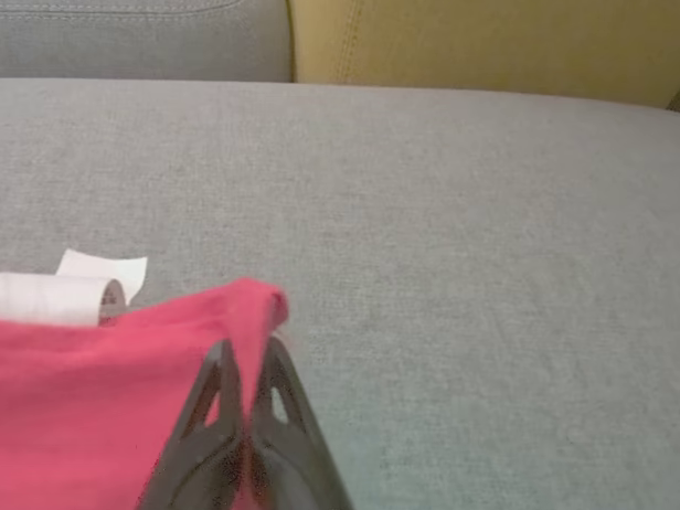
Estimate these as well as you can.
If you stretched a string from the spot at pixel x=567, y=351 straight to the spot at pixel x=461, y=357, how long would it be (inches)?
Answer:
1.7 in
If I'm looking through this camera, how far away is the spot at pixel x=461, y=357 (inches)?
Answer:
8.1 in
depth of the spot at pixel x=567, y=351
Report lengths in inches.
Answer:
8.6 in
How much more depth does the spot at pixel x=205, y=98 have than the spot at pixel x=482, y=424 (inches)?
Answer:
4.2 in
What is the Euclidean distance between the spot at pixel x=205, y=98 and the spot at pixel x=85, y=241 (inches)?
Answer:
4.9 in
